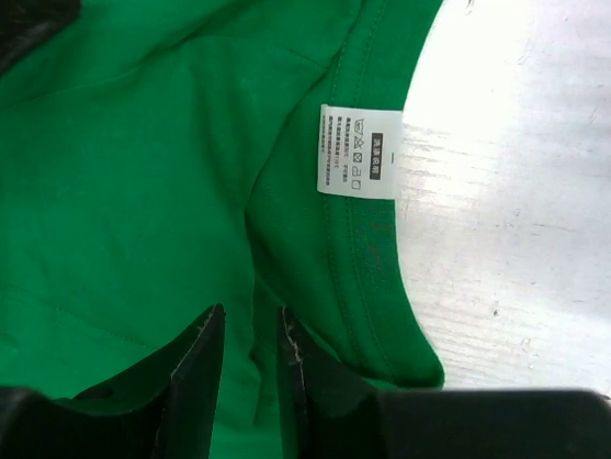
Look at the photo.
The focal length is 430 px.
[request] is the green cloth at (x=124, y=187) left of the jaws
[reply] yes
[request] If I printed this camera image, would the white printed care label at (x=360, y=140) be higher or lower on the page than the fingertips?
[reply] The white printed care label at (x=360, y=140) is higher in the camera image.
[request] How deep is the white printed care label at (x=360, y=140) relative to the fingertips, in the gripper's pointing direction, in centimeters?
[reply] I'd say 4.7 cm.
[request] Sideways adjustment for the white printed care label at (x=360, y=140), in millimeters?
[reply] 38 mm right, roughly.
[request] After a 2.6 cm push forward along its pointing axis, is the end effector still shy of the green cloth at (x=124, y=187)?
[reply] yes
